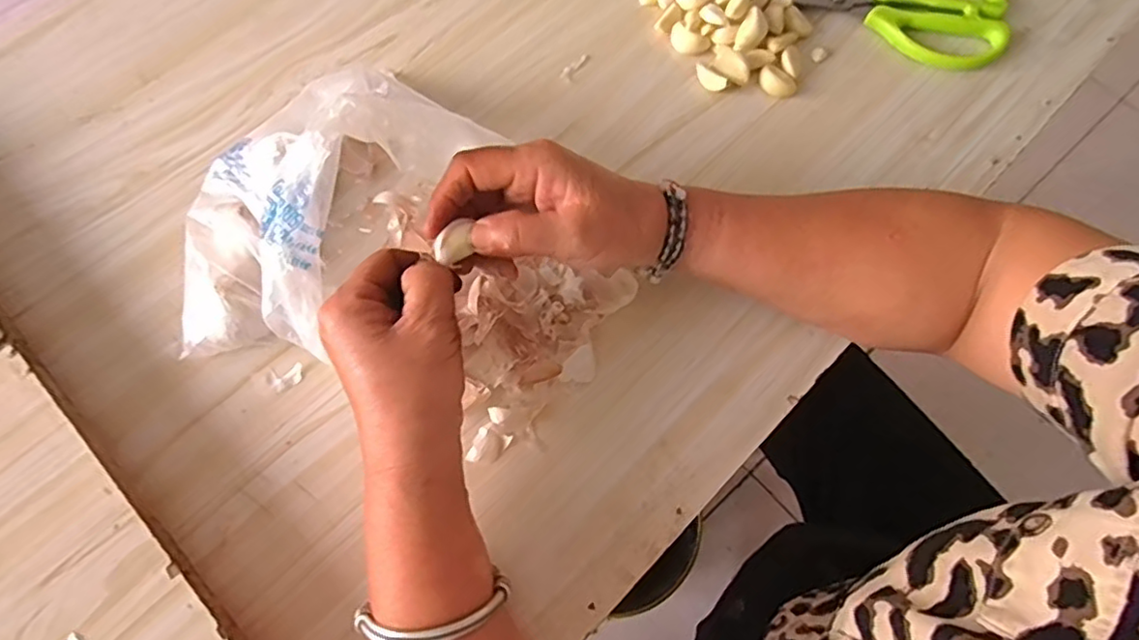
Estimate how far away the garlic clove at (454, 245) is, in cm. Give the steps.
Edges: (454, 220), (454, 266)
Real size ≈ 2.3 cm
Apparent size = 266 - 220 = 46 px
Focal length ≈ 620 px
Depth = focal length · real size / apparent size = 620 · 2.3 / 46 = 31.0 cm
